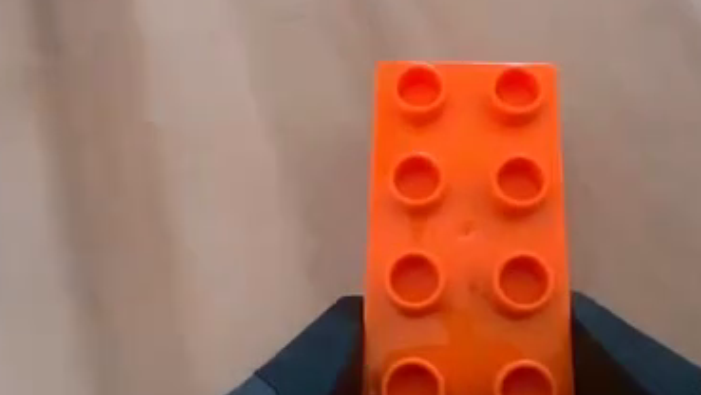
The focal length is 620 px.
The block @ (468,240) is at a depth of 9.6 centimeters.
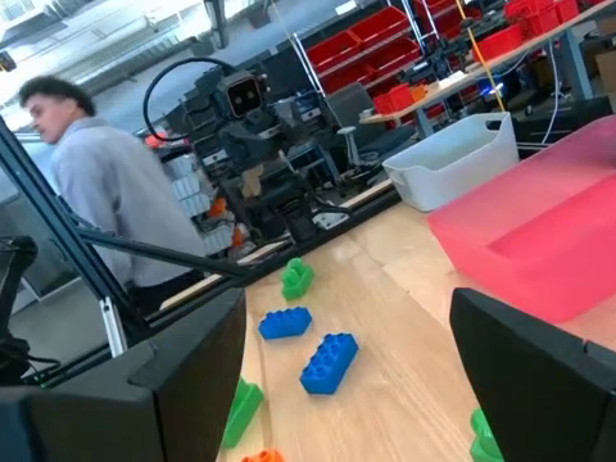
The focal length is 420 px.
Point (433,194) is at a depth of 62.1 centimeters.
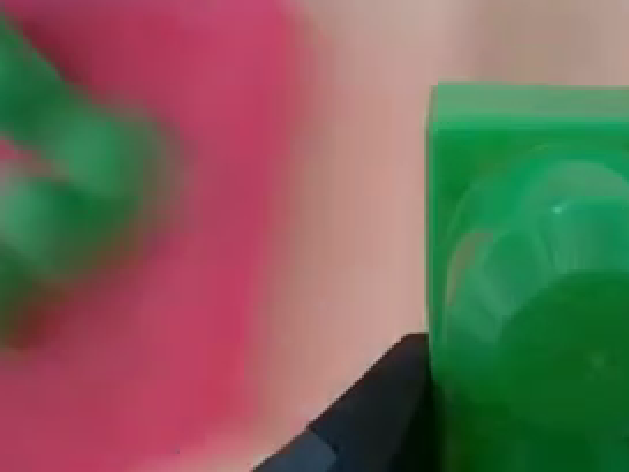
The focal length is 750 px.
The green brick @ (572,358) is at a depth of 6.8 centimeters.
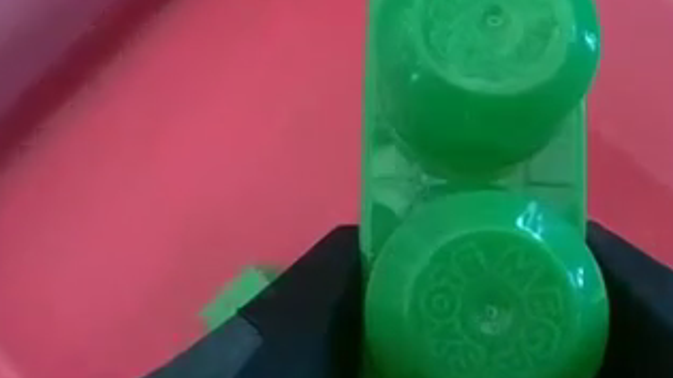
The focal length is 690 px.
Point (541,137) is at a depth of 8.1 centimeters.
